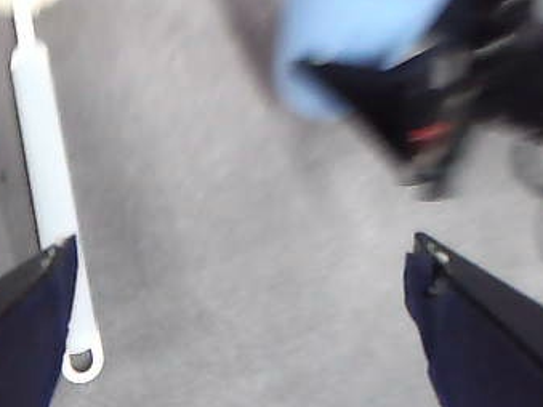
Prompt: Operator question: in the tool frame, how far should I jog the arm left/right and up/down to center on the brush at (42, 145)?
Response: Left: 9.9cm, down: 6.8cm.

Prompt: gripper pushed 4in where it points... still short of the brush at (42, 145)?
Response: Yes.

